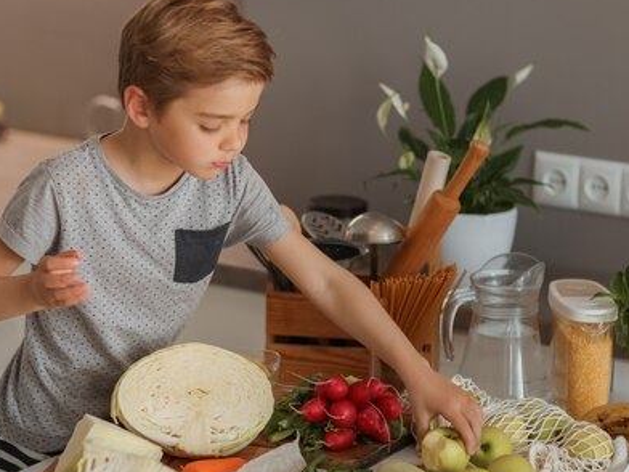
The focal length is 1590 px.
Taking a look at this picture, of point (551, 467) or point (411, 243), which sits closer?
point (551, 467)

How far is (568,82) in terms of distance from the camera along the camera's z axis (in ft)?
8.40

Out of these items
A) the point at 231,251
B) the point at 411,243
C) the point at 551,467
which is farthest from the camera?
the point at 231,251

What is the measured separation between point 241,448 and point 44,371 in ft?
1.01

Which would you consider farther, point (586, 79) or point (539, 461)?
point (586, 79)

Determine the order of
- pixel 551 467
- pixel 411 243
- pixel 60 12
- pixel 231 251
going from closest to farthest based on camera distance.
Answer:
1. pixel 551 467
2. pixel 411 243
3. pixel 231 251
4. pixel 60 12

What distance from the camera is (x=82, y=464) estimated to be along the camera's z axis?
1.67m

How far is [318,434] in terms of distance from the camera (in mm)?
1893

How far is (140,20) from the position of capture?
6.05ft

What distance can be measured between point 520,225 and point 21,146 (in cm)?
116

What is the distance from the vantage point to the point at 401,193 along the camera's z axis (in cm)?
275

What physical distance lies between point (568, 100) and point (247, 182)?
74cm

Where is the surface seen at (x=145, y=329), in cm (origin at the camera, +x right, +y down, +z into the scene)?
(-21, 12, 200)

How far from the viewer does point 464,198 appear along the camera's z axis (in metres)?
2.46

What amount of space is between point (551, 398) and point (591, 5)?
74 cm

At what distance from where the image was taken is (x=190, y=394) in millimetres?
1853

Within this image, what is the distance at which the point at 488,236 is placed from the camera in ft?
8.05

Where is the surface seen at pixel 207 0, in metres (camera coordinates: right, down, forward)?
(-0.12, -0.27, 1.84)

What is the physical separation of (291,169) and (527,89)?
472 mm

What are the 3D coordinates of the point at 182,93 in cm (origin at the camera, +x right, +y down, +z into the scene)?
(-15, -16, 181)

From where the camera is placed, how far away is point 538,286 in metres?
2.09

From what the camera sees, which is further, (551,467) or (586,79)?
(586,79)

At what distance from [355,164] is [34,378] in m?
0.91
